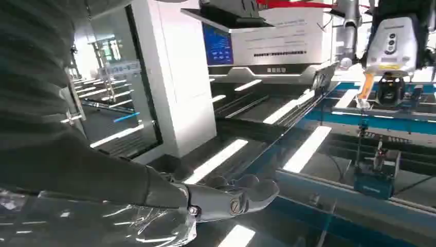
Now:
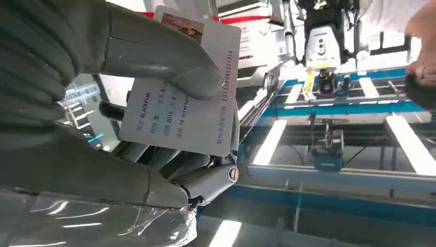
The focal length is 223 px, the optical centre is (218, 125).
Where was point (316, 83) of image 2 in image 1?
[375, 90]
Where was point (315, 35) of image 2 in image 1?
[387, 28]
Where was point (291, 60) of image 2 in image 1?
[348, 58]
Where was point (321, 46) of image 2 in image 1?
[391, 42]
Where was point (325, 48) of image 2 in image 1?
[396, 45]
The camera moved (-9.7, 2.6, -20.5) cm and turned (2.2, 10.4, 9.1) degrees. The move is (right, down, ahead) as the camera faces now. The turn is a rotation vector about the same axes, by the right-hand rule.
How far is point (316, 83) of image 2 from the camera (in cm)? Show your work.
Match in image 1: (375, 90)
Lens distortion: small
Corrected for the turn = (375, 90) rotated by (-2.2, -10.4, -9.1) degrees = (314, 83)
Shift in x = 314 - 316 = -2 px, too small to triangulate
Depth ~ 216.3 cm
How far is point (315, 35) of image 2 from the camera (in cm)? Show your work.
Match in image 1: (387, 28)
Lens distortion: small
Corrected for the turn = (387, 28) rotated by (-2.2, -10.4, -9.1) degrees = (314, 28)
Shift in y = 28 - 35 = -7 px, too small to triangulate
Depth ~ 183.5 cm
